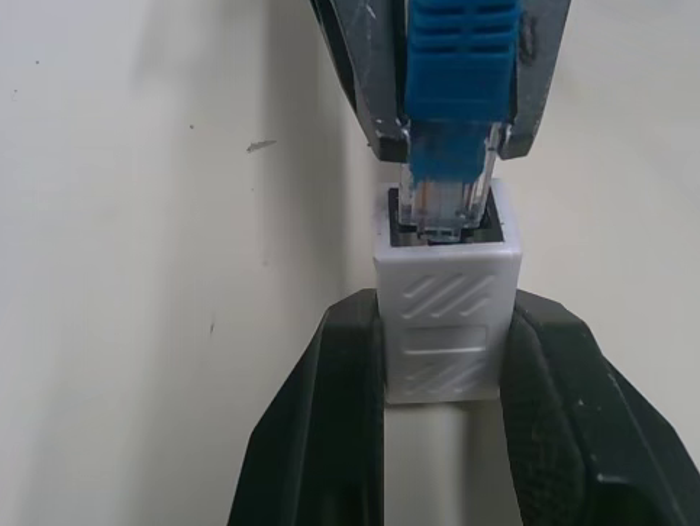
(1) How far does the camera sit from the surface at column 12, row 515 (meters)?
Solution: 0.10 m
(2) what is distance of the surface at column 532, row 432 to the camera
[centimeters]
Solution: 7 cm
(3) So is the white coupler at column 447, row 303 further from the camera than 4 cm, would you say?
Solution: Yes
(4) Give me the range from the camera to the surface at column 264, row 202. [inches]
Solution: 5 in
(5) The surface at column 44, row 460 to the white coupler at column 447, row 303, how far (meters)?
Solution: 0.07 m
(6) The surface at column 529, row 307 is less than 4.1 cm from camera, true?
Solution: No
